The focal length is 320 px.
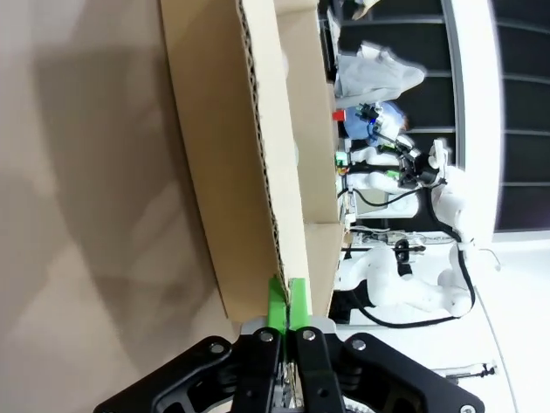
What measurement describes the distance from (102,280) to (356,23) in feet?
15.50

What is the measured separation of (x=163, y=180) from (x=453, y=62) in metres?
4.74

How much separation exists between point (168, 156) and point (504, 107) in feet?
16.64

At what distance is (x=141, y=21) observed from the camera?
20.3 centimetres

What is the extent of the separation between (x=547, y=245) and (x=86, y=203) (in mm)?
6231

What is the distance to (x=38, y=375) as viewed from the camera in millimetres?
113

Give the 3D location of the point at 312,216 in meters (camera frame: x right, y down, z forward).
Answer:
(0.059, 0.017, 0.499)

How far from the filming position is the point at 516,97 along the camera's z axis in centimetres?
351.4

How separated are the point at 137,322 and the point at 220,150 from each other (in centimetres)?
14.2

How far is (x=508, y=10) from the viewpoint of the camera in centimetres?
298.1

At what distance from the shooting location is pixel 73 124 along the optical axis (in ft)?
0.50

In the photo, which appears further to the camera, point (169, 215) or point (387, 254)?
point (387, 254)

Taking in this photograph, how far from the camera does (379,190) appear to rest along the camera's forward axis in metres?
2.31

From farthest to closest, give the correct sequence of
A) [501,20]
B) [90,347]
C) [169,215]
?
1. [501,20]
2. [169,215]
3. [90,347]

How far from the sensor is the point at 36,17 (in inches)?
4.46

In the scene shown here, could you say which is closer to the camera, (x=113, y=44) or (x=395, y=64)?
(x=113, y=44)

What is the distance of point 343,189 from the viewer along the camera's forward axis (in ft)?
7.42

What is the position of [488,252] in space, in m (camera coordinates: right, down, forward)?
(3.499, 0.741, 4.332)

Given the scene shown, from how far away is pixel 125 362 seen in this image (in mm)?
180

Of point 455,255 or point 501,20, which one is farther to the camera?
point 501,20

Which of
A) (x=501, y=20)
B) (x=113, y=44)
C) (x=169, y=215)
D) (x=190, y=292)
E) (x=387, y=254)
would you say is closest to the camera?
(x=113, y=44)

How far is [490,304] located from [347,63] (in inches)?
137.33

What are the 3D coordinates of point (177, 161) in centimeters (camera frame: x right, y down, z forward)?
(-8.2, -3.8, 25.8)
